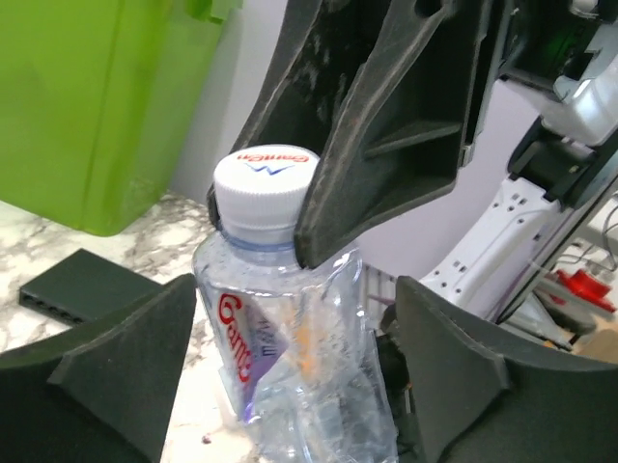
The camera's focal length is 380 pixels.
As seen from the wrist camera, should the bin at (101, 77) be pushed left or right so that it lines up with the gripper?
A: left
B: right
-> B
Seen from the wrist camera, is moving the bin at (101, 77) toward the bottle at (280, 333) a move to the right or to the left?
A: left
B: right
-> B
The bottle at (280, 333) is fixed. To meet it, should the bin at (101, 77) go farther from the camera or closer to the camera? Select one of those two.
A: farther
B: closer
-> B
Which vertical direction in the frame gets the bin at (101, 77) over to the bottle at (280, 333)?
A: down
B: up
-> A
